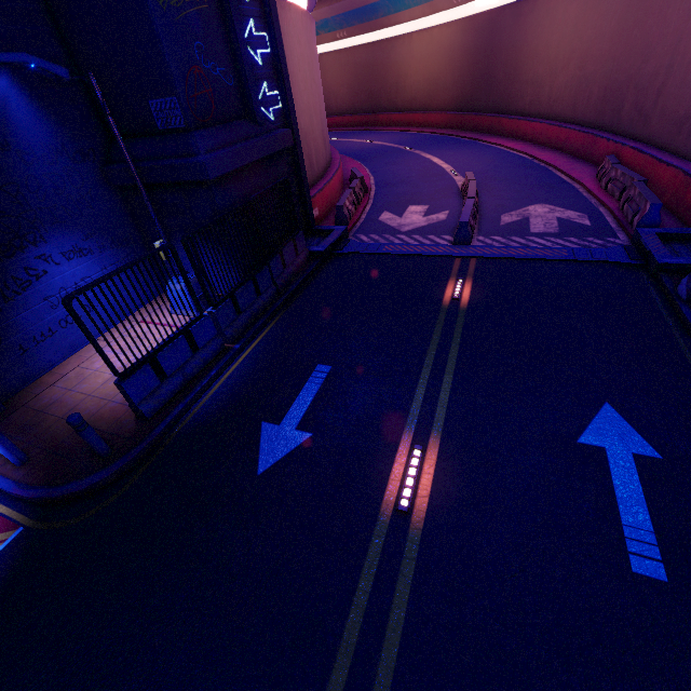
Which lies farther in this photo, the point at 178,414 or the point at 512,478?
the point at 178,414

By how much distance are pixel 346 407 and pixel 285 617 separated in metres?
3.51

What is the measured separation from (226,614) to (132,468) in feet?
11.2

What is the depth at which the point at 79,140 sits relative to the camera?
900 cm

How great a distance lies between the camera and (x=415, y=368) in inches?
302

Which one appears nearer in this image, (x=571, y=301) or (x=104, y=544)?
(x=104, y=544)

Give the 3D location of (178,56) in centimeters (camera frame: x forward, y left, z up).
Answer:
(805, 389, 673)

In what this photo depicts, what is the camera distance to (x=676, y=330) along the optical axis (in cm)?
757

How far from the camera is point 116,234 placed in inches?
401

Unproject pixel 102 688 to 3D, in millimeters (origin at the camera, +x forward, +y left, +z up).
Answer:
(4059, 2860, -4027)

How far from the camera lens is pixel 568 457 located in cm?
559

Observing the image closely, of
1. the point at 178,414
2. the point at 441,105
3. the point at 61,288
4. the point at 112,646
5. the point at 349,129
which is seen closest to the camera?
the point at 112,646

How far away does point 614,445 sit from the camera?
565cm

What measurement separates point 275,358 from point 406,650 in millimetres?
6076

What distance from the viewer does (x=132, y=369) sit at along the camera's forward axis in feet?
22.4

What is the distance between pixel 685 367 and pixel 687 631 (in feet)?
16.1

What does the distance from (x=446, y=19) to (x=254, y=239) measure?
112 feet

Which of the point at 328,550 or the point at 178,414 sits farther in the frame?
the point at 178,414

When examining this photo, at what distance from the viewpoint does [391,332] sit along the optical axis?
8.84 meters

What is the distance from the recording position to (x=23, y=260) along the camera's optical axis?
27.0ft

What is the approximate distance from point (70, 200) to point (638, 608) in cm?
1352

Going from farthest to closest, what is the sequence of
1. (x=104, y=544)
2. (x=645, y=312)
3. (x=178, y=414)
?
(x=645, y=312) > (x=178, y=414) > (x=104, y=544)

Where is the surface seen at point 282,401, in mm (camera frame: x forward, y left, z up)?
(7387, 1350, -1189)
